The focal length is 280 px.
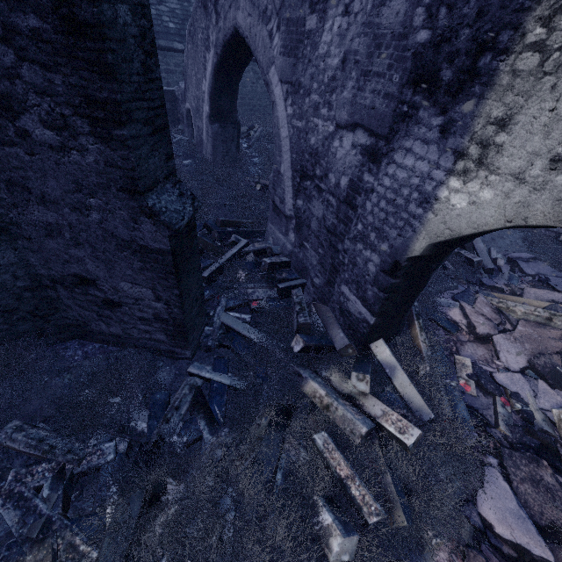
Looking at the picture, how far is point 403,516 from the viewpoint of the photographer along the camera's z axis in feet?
8.77

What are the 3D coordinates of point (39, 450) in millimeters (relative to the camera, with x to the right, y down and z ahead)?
(-2401, 1687, 2789)

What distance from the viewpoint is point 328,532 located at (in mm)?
2449

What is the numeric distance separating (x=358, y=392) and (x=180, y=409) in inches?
84.2

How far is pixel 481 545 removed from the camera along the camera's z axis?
9.04 feet

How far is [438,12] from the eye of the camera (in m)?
2.23

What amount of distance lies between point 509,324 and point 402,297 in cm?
337

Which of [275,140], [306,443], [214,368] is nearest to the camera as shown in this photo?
[306,443]

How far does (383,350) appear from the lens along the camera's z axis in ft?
13.0

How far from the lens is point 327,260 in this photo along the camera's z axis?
4.36 m

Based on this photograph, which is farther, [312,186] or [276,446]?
[312,186]

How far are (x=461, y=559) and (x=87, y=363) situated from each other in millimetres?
4692

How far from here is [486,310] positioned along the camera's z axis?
5.32 metres

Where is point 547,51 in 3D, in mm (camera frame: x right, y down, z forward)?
(1636, -1409, 1725)

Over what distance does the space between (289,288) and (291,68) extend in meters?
3.31

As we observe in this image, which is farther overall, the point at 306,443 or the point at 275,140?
the point at 275,140

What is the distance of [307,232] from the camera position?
15.5 ft

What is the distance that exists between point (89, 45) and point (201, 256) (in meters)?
3.83

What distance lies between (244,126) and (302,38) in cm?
958

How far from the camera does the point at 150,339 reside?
148 inches

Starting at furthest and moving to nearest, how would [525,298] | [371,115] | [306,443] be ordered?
[525,298] → [306,443] → [371,115]

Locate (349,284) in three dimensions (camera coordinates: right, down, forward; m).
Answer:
(0.95, 0.04, 3.93)

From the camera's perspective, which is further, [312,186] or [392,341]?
[312,186]
